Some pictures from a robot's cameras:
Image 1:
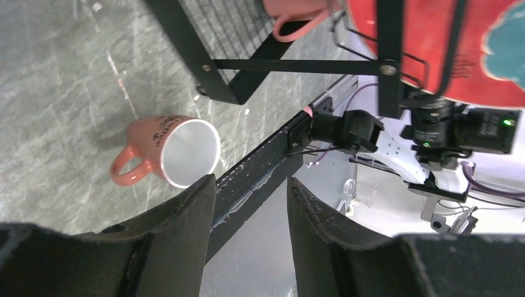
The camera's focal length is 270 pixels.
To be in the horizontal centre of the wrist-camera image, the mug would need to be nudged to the right.
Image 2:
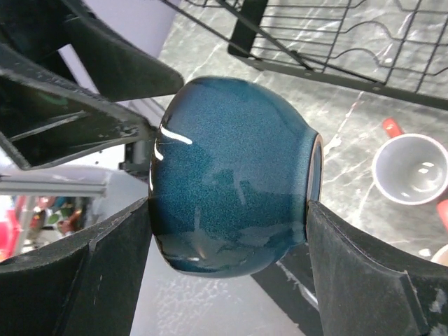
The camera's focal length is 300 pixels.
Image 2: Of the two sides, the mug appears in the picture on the right.
